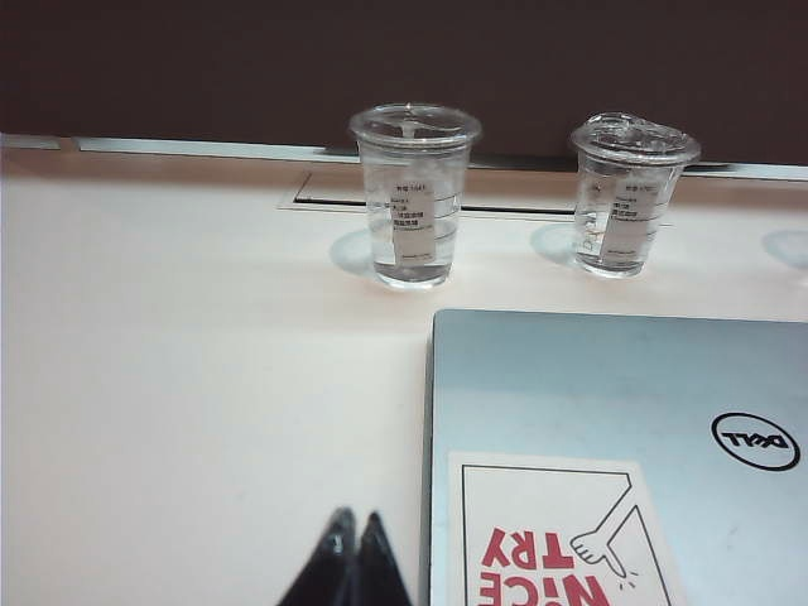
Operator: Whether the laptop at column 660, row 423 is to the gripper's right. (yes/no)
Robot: Yes
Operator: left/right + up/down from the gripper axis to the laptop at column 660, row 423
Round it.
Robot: It's 5 inches right and 5 inches down.
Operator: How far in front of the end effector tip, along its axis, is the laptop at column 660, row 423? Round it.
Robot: 7 inches from the fingertips.
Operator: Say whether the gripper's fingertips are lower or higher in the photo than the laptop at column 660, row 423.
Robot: The gripper's fingertips are lower in the photo.
